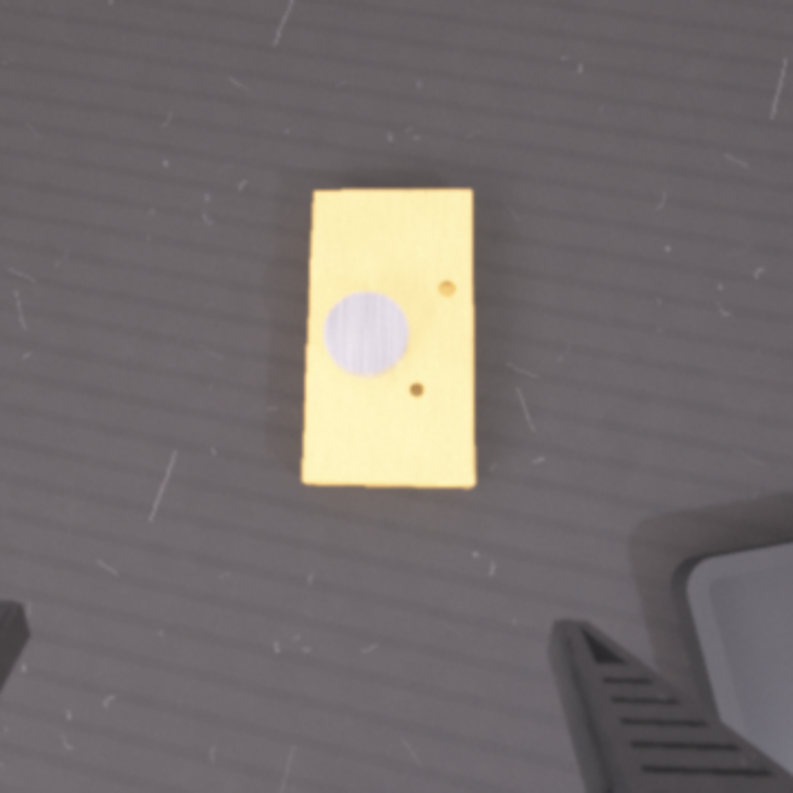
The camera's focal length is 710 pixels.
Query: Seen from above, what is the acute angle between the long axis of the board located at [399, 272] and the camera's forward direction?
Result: 1 degree
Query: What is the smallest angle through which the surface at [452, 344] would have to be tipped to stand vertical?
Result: 90 degrees
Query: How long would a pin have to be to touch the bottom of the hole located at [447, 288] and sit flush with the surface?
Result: 0.005 meters
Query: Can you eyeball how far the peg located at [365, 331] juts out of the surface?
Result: 0.009 meters
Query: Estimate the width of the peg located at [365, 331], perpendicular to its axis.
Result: 0.030 meters
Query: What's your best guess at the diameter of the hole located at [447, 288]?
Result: 0.007 meters
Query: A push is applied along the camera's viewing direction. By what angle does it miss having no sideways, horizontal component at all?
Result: 11 degrees
